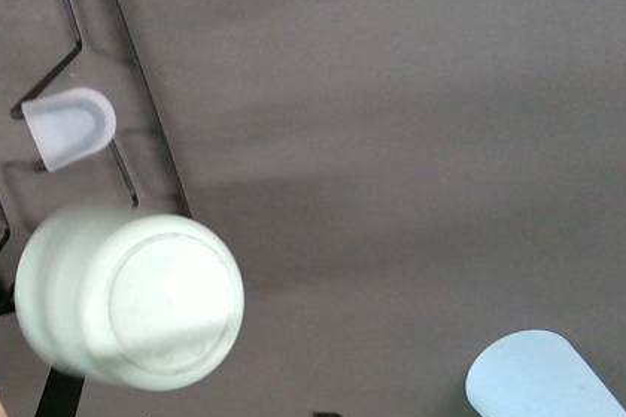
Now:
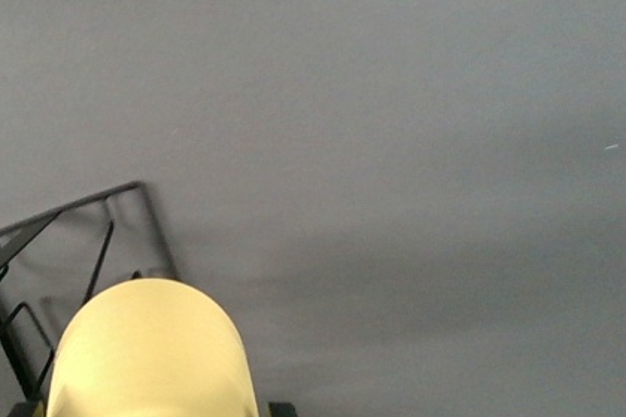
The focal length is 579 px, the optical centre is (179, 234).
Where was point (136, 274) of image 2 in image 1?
out of view
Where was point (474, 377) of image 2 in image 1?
[479, 122]
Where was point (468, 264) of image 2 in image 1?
out of view
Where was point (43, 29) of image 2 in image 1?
out of view
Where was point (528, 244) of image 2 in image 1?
out of view
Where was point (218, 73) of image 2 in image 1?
out of view
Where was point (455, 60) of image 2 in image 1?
out of view
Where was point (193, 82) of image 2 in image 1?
out of view
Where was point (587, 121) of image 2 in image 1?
out of view
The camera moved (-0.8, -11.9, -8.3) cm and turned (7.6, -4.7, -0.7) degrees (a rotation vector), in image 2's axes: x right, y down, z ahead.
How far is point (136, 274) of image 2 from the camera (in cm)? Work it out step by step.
Match in image 1: out of view, so can't triangulate
Estimated depth ~ 38.7 cm
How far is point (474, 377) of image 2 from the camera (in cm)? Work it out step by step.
Match in image 1: (479, 122)
Lens distortion: small
Corrected for the turn = (479, 122) rotated by (-7.6, 4.7, 0.7) degrees = (537, 201)
Shift in y = 201 - 377 = -176 px
Pixels from centre = 201 - 234 = -33 px
Depth = (focal length * move down - pixels from centre * move ahead) / shift = (579 * (-11.9) - (-33) * (-8.3)) / (-176) = (-6890.1 - 273.9) / (-176) = -7164 / (-176) = 40.7 cm
